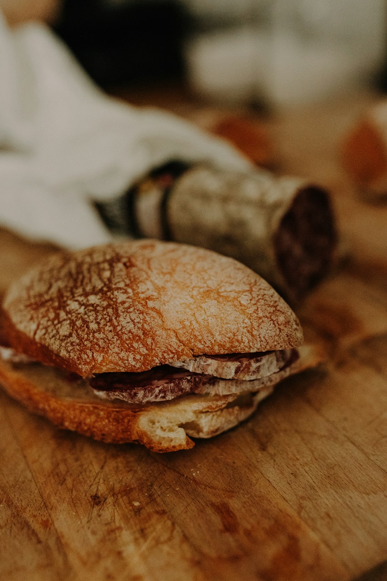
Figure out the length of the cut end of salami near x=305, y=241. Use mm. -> 58
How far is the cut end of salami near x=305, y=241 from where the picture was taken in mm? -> 369
